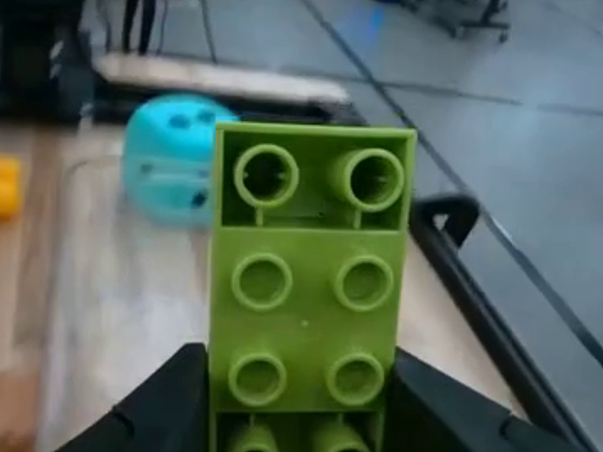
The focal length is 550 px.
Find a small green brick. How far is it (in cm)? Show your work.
Pixel: (312, 181)
Edge pixels: (211, 306), (398, 313)
Apparent size = sqrt((398 - 211)^2 + (313 - 306)^2) = 187 px
Real size: about 3.2 cm
Depth = focal length * real size / apparent size = 550 * 3.2 / 187 = 9.4 cm
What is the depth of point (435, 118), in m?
3.24
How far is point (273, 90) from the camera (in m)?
0.70
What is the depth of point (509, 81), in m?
4.07
